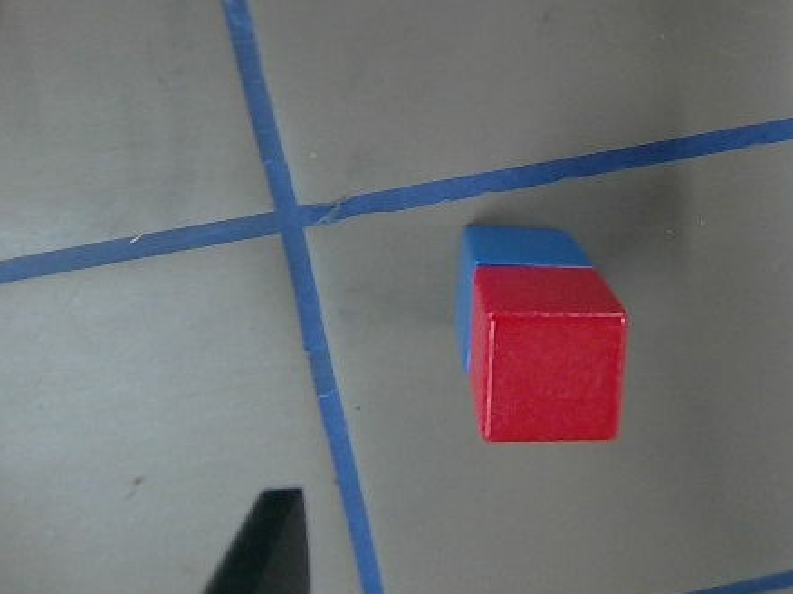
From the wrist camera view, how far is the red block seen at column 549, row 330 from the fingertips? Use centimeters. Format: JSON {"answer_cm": 12.4}
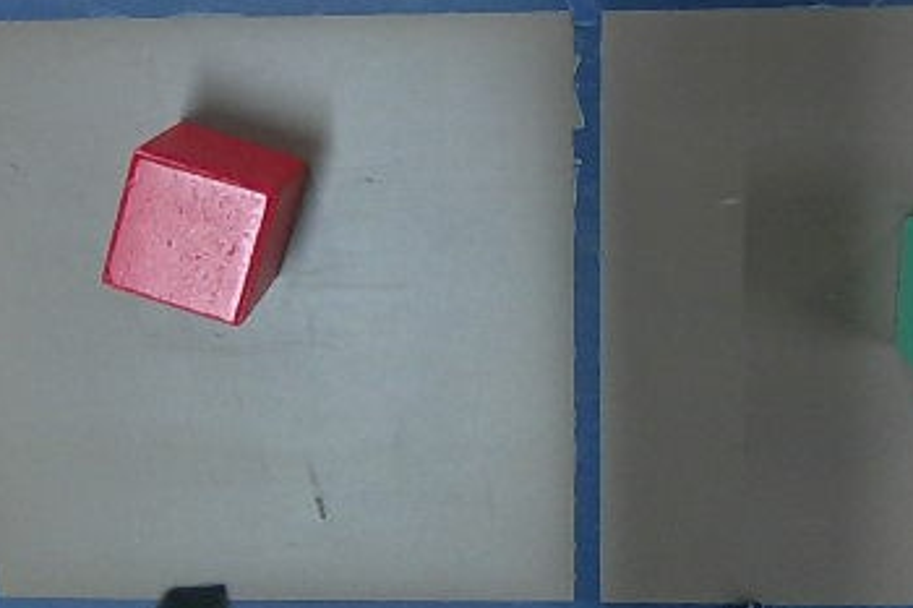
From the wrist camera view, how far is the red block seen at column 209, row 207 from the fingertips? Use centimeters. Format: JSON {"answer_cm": 25.8}
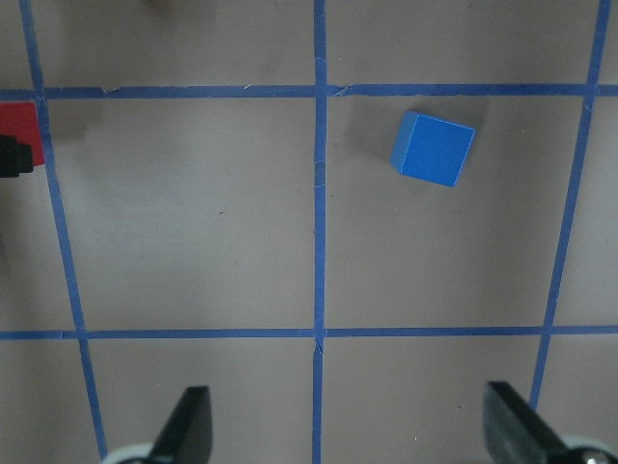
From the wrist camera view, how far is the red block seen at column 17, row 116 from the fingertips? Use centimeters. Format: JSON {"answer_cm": 33.0}
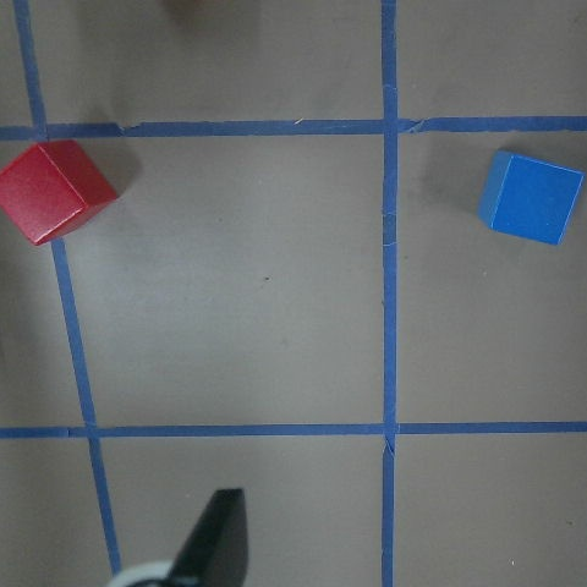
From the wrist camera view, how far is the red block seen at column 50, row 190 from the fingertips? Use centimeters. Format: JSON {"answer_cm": 32.0}
